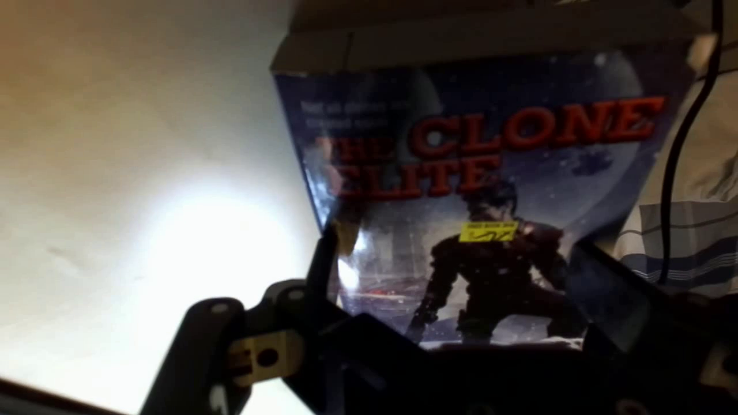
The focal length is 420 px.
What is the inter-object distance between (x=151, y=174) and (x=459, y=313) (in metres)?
0.139

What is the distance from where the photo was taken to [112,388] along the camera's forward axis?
0.322m

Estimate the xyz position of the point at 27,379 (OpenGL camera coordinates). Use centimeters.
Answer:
(-25.4, -12.6, -31.3)

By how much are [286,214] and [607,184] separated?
0.123m

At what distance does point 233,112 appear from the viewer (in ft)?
0.490

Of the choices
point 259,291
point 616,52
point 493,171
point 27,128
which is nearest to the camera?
point 616,52

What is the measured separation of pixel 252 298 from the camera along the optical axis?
0.760 ft

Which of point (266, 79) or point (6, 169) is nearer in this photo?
point (266, 79)

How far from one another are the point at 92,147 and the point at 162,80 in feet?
0.152

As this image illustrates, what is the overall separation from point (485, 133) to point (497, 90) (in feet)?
0.043

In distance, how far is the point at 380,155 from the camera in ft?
0.407

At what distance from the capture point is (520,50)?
10.3 cm

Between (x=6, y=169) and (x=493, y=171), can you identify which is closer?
(x=493, y=171)

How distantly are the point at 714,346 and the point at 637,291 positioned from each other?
0.069ft

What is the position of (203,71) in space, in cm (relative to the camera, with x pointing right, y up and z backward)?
(-5.5, 4.5, -13.9)

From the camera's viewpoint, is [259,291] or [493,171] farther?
[259,291]

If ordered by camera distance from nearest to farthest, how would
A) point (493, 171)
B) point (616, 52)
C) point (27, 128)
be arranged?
point (616, 52), point (493, 171), point (27, 128)

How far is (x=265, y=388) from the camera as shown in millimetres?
315

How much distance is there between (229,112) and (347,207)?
0.055 metres

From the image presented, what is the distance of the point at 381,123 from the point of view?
116mm

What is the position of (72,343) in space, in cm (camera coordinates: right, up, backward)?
(-19.3, -8.7, -27.3)

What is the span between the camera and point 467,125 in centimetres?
11.6

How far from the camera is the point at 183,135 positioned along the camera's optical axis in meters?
0.157
